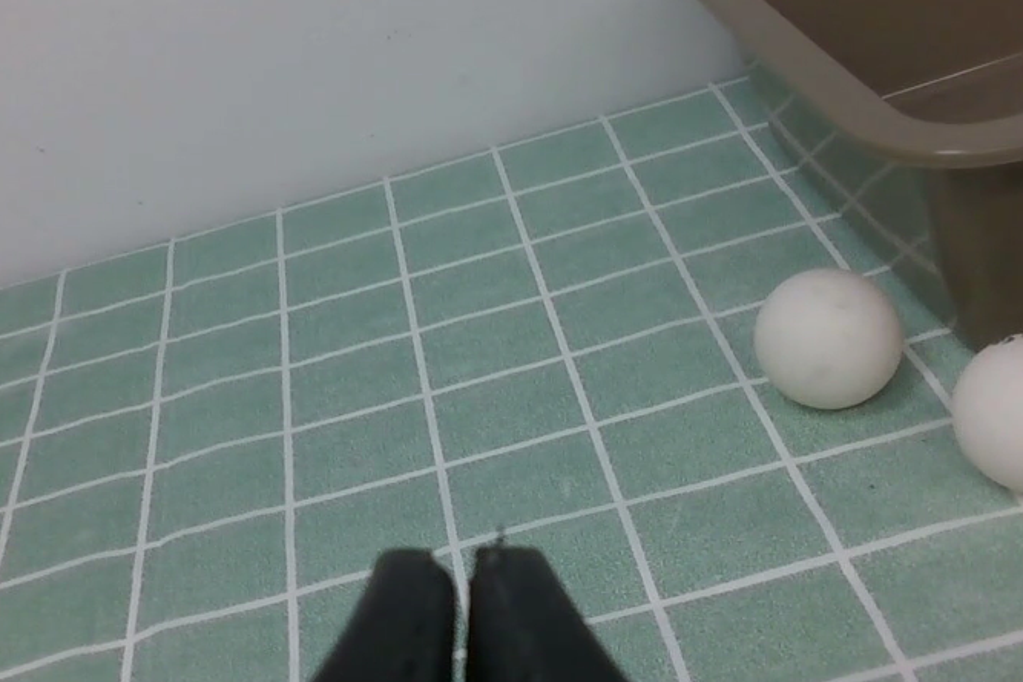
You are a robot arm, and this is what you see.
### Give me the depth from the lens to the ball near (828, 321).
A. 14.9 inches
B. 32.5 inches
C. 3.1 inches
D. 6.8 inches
A

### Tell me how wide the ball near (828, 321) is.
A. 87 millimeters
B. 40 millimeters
B

